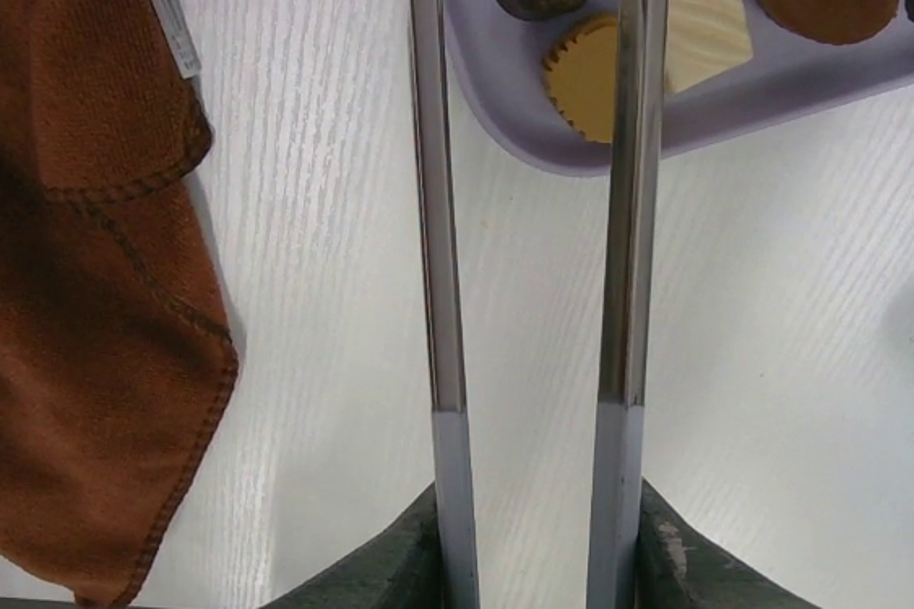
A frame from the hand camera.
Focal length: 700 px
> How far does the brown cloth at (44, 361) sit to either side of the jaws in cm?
13.4 cm to the left.
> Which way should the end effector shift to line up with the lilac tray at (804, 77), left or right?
Right.
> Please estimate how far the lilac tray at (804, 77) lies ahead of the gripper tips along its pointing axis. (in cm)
About 11.0 cm.
